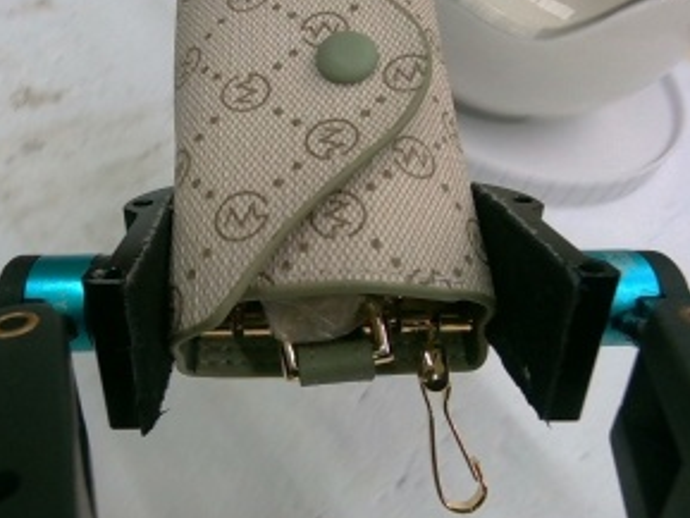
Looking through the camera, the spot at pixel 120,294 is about 7.2 cm away.
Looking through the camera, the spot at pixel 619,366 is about 19.9 cm away.
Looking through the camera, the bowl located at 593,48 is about 18.3 cm away.
